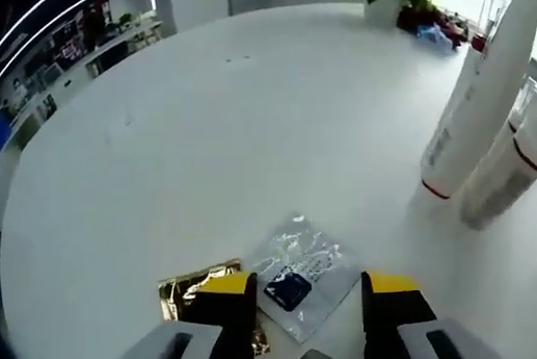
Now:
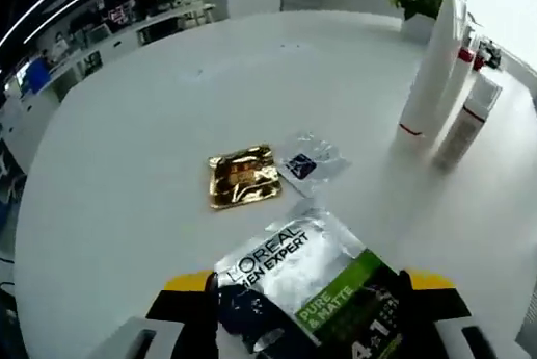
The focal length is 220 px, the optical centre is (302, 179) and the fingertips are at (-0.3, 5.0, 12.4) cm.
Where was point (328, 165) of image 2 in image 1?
[329, 282]
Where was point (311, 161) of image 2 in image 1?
[302, 280]
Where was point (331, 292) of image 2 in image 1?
out of view
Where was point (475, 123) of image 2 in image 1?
[530, 173]
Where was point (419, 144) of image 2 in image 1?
[447, 201]
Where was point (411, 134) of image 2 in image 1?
[439, 197]
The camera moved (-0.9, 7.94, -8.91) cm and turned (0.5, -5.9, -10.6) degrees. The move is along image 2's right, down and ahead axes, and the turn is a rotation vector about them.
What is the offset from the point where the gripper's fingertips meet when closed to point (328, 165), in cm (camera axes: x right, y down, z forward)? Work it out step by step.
In image 1: (329, 282)
Lens distortion: small
With the camera's turn undone = (329, 282) rotated by (-0.5, 5.9, 10.6) degrees = (332, 291)
Disparity in y = 291 - 165 = 126 px
Pixels from centre = 291 - 179 = 112 px
Depth = (focal length × move down - pixels from centre × move ahead) / disparity = (220 × 7.94 - 112 × (-8.91)) / 126 = (1746.8 - (-997.92)) / 126 = 2744.72 / 126 = 21.8 cm
Right of the camera = (x - centre x) × depth / focal length = (328 - 302) × 21.8 / 220 = 2.6 cm
Down from the camera = (y - centre y) × depth / focal length = (165 - 179) × 21.8 / 220 = -1.4 cm
From the fingertips = (right, down, depth) - fingertips = (2.6, -1.4, 21.8) - (-0.3, 5.0, 12.4) = (2.9, -6.4, 9.4) cm
Is that point where the fingertips would close? no
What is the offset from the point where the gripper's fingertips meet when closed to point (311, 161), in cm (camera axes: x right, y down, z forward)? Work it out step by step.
In image 1: (302, 280)
Lens distortion: small
With the camera's turn undone = (302, 280) rotated by (-0.5, 5.9, 10.6) degrees = (306, 283)
Disparity in y = 283 - 161 = 122 px
Pixels from centre = 283 - 179 = 104 px
Depth = (focal length × move down - pixels from centre × move ahead) / disparity = (220 × 7.94 - 104 × (-8.91)) / 122 = (1746.8 - (-926.64)) / 122 = 2673.44 / 122 = 21.9 cm
Right of the camera = (x - centre x) × depth / focal length = (311 - 302) × 21.9 / 220 = 0.9 cm
Down from the camera = (y - centre y) × depth / focal length = (161 - 179) × 21.9 / 220 = -1.8 cm
From the fingertips = (right, down, depth) - fingertips = (0.9, -1.8, 21.9) - (-0.3, 5.0, 12.4) = (1.2, -6.8, 9.5) cm
Is that point where the fingertips would close? no
